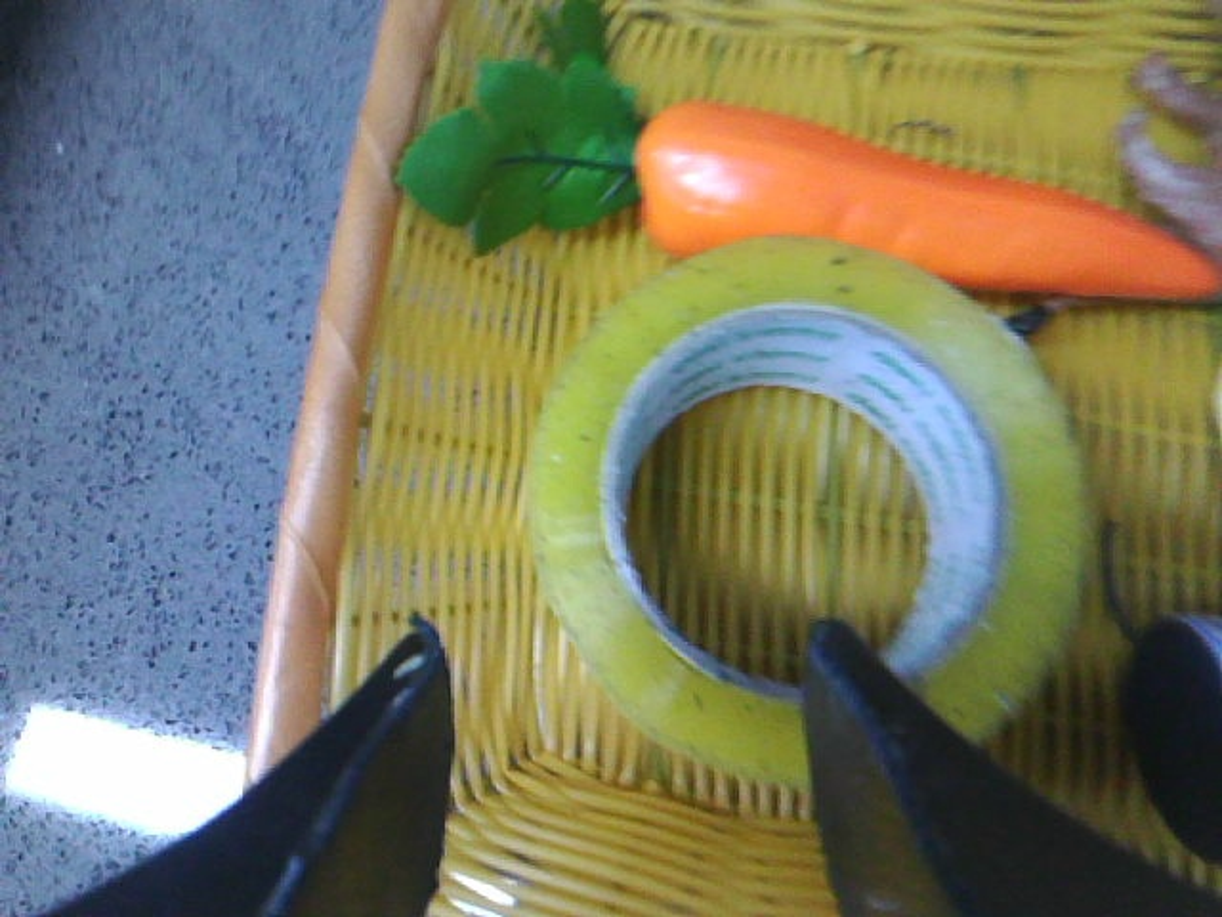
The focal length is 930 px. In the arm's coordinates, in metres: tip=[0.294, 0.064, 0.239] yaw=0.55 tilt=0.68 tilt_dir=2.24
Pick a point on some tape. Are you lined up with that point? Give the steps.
Tape: pixel (802, 505)
Where the gripper would land if it went straight down: (657, 710)
Offset right in the picture ≈ 0.036 m
Offset up in the picture ≈ 0.052 m
Picture right, in the arm's axes = (cos(yaw), sin(yaw)) = (cos(0.55), sin(0.55)) = (0.853, 0.523)
Picture up, in the arm's axes = (-sin(yaw), cos(yaw)) = (-0.523, 0.853)
Move = offset right × picture right + offset up × picture up = 0.036 × (0.853, 0.523) + 0.052 × (-0.523, 0.853) = (0.004, 0.063) m
New position = tip + move = (0.294, 0.064) + (0.004, 0.063) = (0.298, 0.127) m
Distance to move = √(0.004² + 0.063²) = 0.063 m
Lined up (within 0.02 m)? 0.063 ≥ 0.02, so no
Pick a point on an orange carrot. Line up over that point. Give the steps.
Orange carrot: pixel (917, 203)
Where the gripper would land if it went straight down: (657, 710)
Offset right in the picture ≈ 0.067 m
Offset up in the picture ≈ 0.119 m
Picture right, in the arm's axes = (cos(yaw), sin(yaw)) = (cos(0.55), sin(0.55)) = (0.853, 0.523)
Picture up, in the arm's axes = (-sin(yaw), cos(yaw)) = (-0.523, 0.853)
Move = offset right × picture right + offset up × picture up = 0.067 × (0.853, 0.523) + 0.119 × (-0.523, 0.853) = (-0.005, 0.137) m
New position = tip + move = (0.294, 0.064) + (-0.005, 0.137) = (0.289, 0.201) m
Distance to move = √((-0.005)² + 0.137²) = 0.137 m
Lined up before the move (within 0.02 m)? 0.137 ≥ 0.02, so no
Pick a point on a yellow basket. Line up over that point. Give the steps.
Yellow basket: pixel (363, 383)
Where the gripper would land if it went straight down: (657, 710)
Offset right in the picture ≈ -0.060 m
Offset up in the picture ≈ 0.069 m
Picture right, in the arm's axes = (cos(yaw), sin(yaw)) = (cos(0.55), sin(0.55)) = (0.853, 0.523)
Picture up, in the arm's axes = (-sin(yaw), cos(yaw)) = (-0.523, 0.853)
Move = offset right × picture right + offset up × picture up = -0.060 × (0.853, 0.523) + 0.069 × (-0.523, 0.853) = (-0.087, 0.027) m
New position = tip + move = (0.294, 0.064) + (-0.087, 0.027) = (0.207, 0.091) m
Distance to move = √((-0.087)² + 0.027²) = 0.091 m
Lined up before the move (within 0.02 m)? 0.091 ≥ 0.02, so no
